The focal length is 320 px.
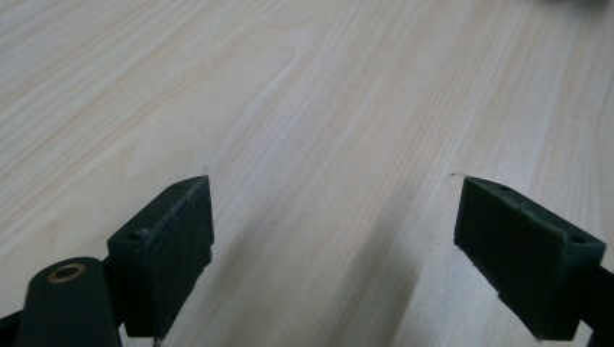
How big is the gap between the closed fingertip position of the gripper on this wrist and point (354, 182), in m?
0.02

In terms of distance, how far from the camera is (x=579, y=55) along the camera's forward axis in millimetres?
170

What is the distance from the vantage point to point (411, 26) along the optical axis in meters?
0.17

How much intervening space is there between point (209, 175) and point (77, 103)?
72 mm

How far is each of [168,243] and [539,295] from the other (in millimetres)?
83

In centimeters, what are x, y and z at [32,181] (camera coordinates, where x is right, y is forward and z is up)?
(-10.9, 12.3, -0.3)

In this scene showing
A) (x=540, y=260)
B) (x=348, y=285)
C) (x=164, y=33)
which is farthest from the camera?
(x=164, y=33)

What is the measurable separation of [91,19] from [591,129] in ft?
0.84

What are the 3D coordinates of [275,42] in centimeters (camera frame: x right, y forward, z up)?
(-1.6, 16.1, 6.8)

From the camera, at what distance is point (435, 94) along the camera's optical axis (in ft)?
0.50

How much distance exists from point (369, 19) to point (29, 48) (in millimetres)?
172

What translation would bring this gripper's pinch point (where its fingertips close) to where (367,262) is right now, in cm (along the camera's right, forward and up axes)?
(1.3, 0.4, -2.6)

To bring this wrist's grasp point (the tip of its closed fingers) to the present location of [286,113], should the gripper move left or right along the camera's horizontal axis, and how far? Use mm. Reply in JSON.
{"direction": "left", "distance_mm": 19}

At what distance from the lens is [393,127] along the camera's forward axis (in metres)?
0.14

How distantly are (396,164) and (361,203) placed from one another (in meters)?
0.03

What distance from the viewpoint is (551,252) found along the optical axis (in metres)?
0.07

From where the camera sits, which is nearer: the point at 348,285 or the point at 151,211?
the point at 151,211

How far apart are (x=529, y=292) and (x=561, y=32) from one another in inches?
6.96

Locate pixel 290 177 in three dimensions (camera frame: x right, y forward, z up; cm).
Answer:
(-0.7, 13.0, -0.1)

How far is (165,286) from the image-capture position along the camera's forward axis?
0.225 feet

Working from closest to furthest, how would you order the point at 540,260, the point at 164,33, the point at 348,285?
the point at 540,260, the point at 348,285, the point at 164,33

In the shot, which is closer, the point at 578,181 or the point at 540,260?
the point at 540,260

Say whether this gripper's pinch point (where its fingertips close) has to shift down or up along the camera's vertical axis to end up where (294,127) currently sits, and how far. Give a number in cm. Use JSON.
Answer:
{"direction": "up", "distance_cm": 2.8}

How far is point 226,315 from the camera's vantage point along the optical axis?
10.7cm

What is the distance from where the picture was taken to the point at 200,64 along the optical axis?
0.500 feet

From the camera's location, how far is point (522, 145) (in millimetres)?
143

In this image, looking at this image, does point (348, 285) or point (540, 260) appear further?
point (348, 285)
